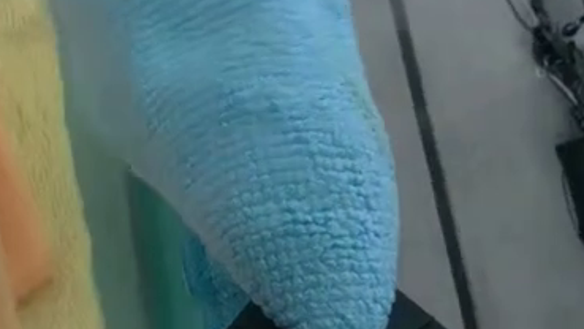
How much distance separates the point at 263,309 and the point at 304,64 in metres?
0.043

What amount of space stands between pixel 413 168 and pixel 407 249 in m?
0.301

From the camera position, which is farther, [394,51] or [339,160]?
[394,51]

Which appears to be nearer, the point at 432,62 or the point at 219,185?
the point at 219,185

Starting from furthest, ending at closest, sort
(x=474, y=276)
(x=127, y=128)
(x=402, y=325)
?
(x=474, y=276)
(x=127, y=128)
(x=402, y=325)

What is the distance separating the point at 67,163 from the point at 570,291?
7.762ft

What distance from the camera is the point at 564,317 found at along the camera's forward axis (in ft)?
6.737

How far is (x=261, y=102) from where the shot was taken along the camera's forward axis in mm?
89

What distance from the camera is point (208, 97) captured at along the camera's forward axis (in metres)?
0.092

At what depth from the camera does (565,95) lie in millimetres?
2646

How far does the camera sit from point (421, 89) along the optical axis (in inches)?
77.16

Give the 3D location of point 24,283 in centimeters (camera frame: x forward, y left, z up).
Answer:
(15.2, 8.3, -3.7)

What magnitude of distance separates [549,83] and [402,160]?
1.261 metres

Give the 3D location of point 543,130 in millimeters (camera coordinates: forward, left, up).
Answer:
(2414, -1135, 151)

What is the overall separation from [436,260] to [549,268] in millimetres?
694

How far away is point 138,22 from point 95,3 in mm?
15

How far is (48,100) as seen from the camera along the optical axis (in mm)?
176

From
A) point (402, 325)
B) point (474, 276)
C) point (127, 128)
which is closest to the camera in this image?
point (402, 325)

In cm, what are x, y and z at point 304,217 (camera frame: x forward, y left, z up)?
(8.2, -0.2, -0.8)

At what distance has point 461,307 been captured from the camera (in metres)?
1.704

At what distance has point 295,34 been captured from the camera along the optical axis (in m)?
0.096

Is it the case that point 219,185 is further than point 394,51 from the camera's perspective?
No

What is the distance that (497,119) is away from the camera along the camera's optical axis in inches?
86.83
